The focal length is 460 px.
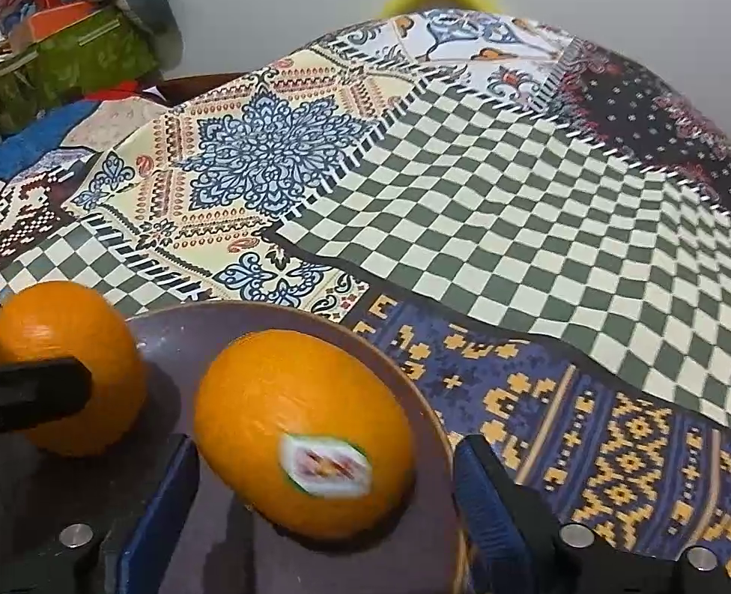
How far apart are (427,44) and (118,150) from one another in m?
0.267

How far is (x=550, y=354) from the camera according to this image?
0.180 m

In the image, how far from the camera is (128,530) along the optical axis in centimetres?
6.7

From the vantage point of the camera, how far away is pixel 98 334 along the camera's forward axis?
5.30 inches

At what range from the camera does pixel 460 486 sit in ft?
0.345

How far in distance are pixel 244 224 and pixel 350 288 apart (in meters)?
0.087

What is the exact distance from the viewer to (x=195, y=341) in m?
0.180

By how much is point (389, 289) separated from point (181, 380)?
0.340ft

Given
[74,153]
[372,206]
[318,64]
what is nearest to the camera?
[372,206]

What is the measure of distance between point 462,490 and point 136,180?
1.017 ft

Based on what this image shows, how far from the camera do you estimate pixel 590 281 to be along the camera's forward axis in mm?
207

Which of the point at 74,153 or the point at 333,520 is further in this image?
the point at 74,153

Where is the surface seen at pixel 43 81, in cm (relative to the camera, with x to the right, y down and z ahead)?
(-95.0, -68.5, 104.8)

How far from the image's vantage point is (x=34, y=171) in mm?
687

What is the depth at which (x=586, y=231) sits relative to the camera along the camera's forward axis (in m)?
0.234

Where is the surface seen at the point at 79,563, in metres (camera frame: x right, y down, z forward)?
(-0.047, 0.044, 0.056)

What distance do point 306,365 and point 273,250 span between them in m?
0.142

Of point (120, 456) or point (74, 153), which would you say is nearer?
point (120, 456)

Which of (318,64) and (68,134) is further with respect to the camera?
(68,134)

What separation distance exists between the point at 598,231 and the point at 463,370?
12.4cm

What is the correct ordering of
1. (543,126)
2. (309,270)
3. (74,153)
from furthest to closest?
(74,153)
(543,126)
(309,270)

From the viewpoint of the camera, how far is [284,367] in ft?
0.366

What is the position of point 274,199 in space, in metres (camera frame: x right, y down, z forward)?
(-0.055, -0.060, 0.278)
